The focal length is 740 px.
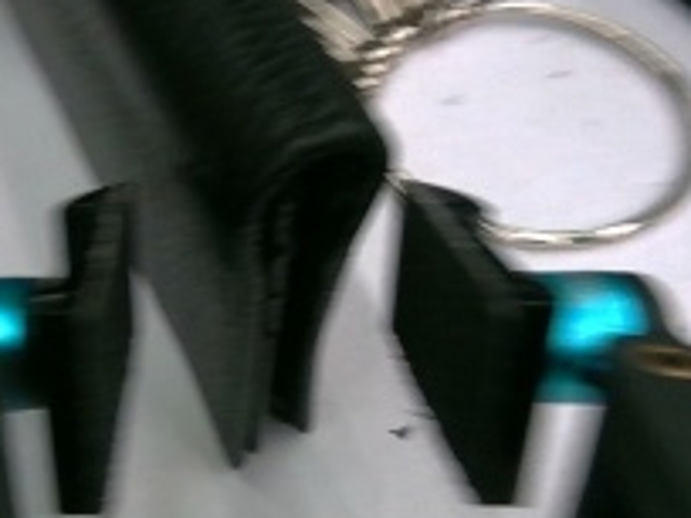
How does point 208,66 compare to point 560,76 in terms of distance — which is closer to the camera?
point 208,66

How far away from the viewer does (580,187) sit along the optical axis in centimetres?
19.4

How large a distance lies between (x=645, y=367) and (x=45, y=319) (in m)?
0.06

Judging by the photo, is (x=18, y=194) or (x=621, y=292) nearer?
(x=621, y=292)

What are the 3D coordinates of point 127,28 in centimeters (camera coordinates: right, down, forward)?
(-3.1, -3.3, 10.3)

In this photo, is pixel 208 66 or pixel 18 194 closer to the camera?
pixel 208 66

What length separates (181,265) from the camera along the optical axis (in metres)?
0.12

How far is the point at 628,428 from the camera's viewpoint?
75 mm

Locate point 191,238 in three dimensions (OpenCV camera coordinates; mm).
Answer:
(-22, -3, 101)

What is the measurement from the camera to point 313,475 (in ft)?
0.47

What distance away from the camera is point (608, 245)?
183mm

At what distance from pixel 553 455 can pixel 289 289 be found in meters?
0.07

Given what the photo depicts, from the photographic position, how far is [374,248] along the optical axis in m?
0.18

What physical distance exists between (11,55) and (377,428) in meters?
0.15

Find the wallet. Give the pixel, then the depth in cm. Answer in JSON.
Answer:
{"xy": [218, 133], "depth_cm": 8.9}

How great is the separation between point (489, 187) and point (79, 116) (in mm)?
101

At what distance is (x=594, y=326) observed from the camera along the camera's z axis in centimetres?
8.7

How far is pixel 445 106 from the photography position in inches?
8.12
